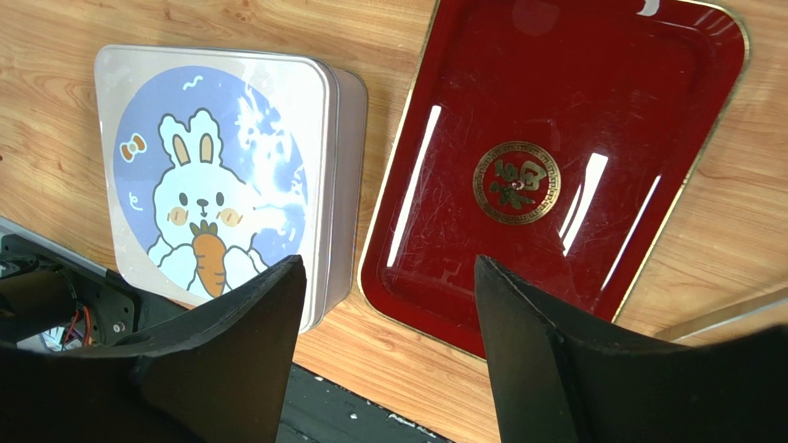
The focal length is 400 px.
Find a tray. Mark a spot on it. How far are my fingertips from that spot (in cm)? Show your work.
Where the fingertips would meet: at (387, 265), depth ≈ 14.9 cm
Tray: at (591, 111), depth ≈ 24.0 cm
Forward = object depth − fingertip depth = 24.0 − 14.9 = 9.1 cm
Right of the fingertips ≈ 12.4 cm
Down from the fingertips ≈ -8.3 cm
Straight-line distance = √(forward² + right² + down²) = √(9.1² + 12.4² + (-8.3)²) = 17.5 cm
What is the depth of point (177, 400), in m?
0.062
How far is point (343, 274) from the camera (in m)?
0.296
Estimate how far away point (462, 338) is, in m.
0.287
